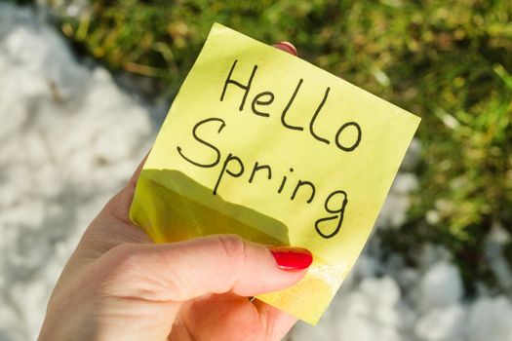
Prompt: How wide is the yellow sticky note where the fingers would close on it (m)? Digits only.
Response: 0.076

Prompt: For this image, determine the depth of the yellow sticky note. Give it in m. Digits only.
Response: 0.301

